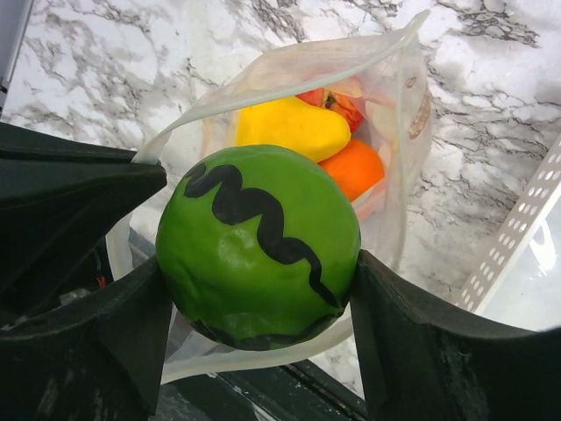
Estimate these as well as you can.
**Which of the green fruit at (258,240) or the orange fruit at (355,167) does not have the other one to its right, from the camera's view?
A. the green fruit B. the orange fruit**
B. the orange fruit

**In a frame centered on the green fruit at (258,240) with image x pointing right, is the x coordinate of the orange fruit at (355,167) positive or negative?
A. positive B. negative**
A. positive

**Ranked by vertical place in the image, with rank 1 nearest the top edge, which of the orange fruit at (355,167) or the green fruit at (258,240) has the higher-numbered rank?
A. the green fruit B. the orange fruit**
A. the green fruit

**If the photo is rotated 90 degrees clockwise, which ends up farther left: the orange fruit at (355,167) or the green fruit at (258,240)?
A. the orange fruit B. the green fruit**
B. the green fruit

